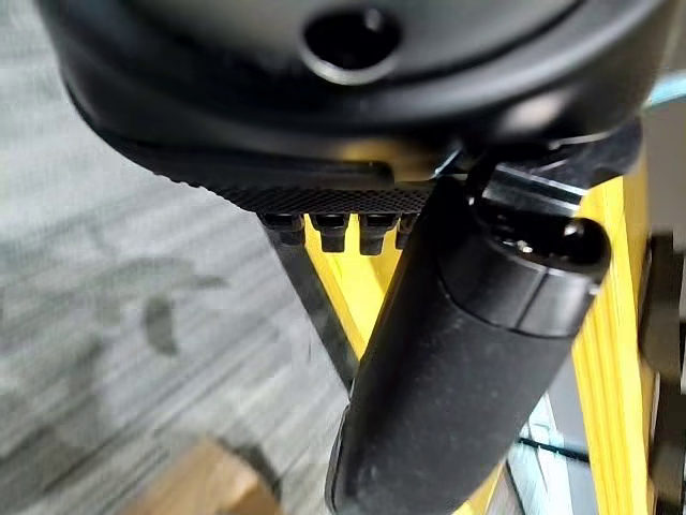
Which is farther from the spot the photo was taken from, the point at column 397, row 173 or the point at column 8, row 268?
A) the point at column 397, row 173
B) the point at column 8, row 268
B) the point at column 8, row 268
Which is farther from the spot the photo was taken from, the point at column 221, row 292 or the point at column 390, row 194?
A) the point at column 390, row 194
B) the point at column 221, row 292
B) the point at column 221, row 292
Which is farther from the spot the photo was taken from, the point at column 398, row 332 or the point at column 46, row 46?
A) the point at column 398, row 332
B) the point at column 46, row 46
B) the point at column 46, row 46
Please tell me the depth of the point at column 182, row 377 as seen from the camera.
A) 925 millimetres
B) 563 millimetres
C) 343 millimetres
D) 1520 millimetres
B) 563 millimetres
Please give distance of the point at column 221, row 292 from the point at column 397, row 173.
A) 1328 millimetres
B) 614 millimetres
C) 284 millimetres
B) 614 millimetres
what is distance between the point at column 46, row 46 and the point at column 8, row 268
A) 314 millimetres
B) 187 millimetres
A) 314 millimetres
